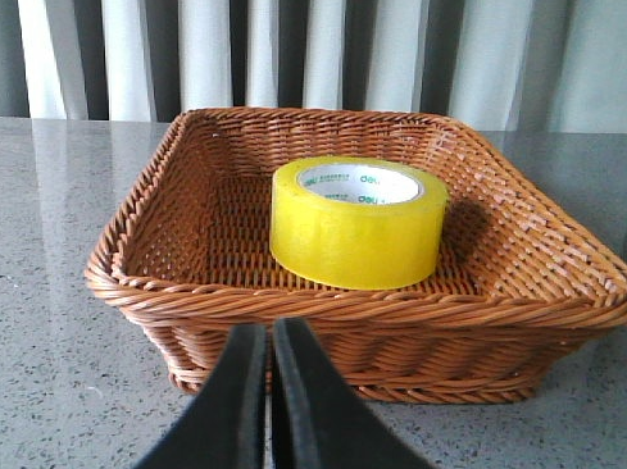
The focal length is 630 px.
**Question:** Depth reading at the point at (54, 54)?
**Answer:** 70.2 cm or so.

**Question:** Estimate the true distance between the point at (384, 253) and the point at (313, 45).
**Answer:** About 44.2 cm apart.

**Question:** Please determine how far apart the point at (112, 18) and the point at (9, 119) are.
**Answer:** roughly 17.7 cm

